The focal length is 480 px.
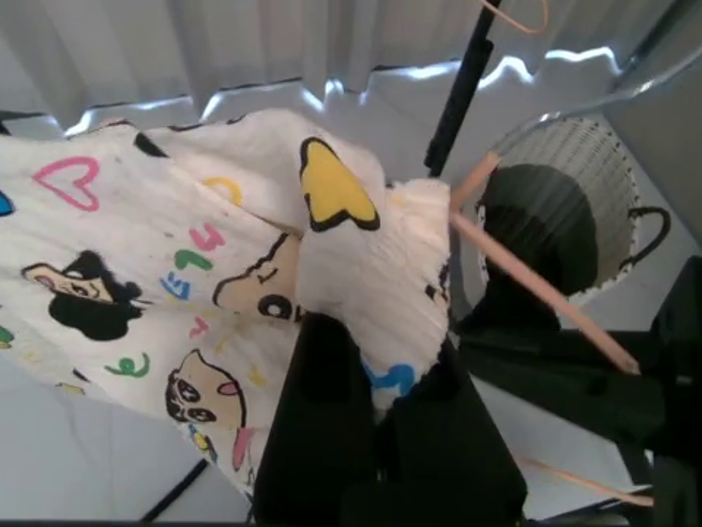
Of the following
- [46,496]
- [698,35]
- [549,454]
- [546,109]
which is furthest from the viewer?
[546,109]

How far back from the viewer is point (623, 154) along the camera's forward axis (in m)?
1.04

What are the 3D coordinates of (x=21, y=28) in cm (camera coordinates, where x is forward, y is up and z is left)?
(119.1, 62.5, 87.5)

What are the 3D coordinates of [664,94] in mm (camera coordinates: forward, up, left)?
(1539, 528, -977)

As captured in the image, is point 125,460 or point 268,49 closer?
point 125,460

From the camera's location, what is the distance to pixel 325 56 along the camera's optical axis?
1517 mm

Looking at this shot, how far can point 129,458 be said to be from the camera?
3.513 feet

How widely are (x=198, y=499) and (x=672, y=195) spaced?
1.65 metres

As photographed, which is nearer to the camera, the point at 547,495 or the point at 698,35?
the point at 547,495

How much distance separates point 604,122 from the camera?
1704mm

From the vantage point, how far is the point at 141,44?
53.84 inches

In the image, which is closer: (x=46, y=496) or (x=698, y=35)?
(x=46, y=496)

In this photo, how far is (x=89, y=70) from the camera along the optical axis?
1.40 m

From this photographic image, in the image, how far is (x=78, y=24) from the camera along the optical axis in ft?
4.12

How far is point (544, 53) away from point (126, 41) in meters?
1.43

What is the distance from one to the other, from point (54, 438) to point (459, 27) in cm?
170.8

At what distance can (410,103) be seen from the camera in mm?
1665

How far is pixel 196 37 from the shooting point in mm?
1400

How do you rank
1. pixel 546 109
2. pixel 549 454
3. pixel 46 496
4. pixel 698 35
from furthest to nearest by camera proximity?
pixel 546 109 > pixel 698 35 > pixel 549 454 > pixel 46 496

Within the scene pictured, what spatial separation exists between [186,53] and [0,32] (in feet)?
1.57

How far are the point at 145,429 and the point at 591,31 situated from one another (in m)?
1.99

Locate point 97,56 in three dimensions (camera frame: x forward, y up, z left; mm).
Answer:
(1362, 620, 757)

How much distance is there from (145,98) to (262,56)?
0.42 m
